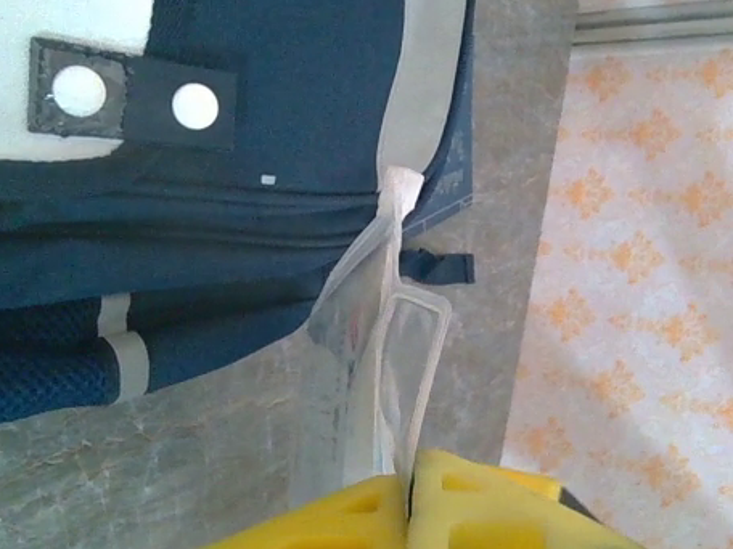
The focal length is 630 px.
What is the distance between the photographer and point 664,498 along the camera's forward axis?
601 mm

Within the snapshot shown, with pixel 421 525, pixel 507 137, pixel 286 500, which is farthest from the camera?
pixel 507 137

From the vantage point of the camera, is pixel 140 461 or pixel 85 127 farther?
pixel 140 461

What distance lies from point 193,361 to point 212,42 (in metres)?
0.113

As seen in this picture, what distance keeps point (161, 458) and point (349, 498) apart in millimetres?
242

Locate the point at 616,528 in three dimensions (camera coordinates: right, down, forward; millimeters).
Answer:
(250, 254, 622)

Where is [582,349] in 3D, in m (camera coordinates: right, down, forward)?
(0.234, 0.081, 0.674)

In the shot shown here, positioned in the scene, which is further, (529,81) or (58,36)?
(529,81)

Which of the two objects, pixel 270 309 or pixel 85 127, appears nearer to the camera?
pixel 85 127

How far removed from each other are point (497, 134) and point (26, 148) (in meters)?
0.449

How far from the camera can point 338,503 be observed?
8.0 centimetres

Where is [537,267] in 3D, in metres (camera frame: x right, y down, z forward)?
(0.198, -0.009, 0.721)

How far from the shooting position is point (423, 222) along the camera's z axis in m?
0.437

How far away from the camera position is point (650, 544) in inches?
23.64

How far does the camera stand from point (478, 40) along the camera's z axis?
510 mm

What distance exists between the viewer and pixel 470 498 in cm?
7.8

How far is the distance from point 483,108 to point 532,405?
33.9 centimetres

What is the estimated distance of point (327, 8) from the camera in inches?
8.59

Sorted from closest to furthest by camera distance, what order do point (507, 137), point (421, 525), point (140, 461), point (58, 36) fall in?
point (421, 525), point (58, 36), point (140, 461), point (507, 137)

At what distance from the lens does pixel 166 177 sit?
0.201 meters

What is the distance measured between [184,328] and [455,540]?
181 millimetres

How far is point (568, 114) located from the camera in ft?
2.422

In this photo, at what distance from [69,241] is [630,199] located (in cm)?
62.1
